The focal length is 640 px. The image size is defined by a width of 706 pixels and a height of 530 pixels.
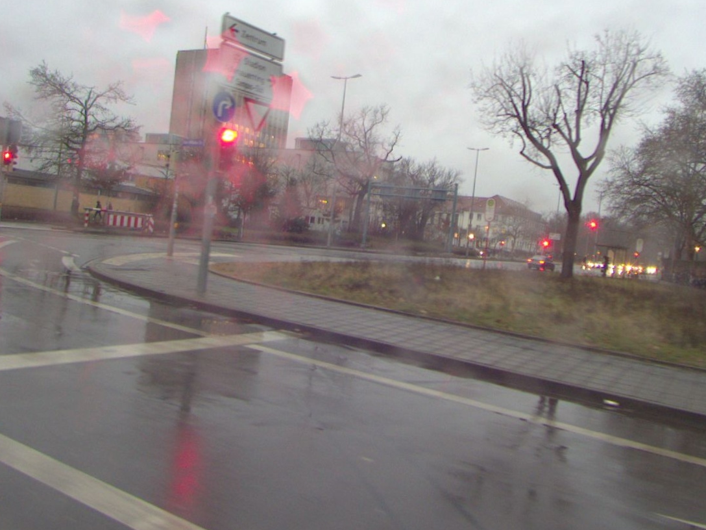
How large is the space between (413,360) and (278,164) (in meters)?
5.73

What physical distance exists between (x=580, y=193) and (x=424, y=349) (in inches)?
788

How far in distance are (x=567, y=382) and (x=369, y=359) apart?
256 centimetres

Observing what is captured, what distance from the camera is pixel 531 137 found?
87.7 feet

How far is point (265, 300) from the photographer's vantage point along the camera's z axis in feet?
41.4

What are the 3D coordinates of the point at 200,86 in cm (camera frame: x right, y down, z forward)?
(-298, -335, 1240)

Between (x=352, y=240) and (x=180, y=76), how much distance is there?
61.2 meters

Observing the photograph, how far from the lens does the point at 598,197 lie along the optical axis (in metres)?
64.7

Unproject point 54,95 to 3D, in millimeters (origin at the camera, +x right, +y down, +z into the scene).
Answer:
(-25083, -13753, 53302)

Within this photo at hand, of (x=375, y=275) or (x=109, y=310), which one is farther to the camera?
(x=375, y=275)

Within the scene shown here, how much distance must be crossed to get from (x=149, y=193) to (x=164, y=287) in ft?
5.96

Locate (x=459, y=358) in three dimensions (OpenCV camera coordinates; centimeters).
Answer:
(149, 125, 898)

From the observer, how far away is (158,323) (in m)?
9.35

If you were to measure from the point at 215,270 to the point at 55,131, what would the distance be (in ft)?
135

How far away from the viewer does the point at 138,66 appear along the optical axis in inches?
471

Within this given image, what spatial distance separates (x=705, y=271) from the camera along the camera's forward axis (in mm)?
53504

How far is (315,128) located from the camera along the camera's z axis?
1312cm

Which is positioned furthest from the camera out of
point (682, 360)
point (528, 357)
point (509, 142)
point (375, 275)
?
point (509, 142)

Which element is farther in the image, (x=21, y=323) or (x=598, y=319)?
(x=598, y=319)

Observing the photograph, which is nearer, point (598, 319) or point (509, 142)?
point (598, 319)

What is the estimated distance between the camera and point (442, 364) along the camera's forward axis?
8974 millimetres

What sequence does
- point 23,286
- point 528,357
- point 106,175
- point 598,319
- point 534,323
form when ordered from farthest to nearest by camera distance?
point 106,175, point 598,319, point 534,323, point 23,286, point 528,357

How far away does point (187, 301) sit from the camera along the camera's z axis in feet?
40.2
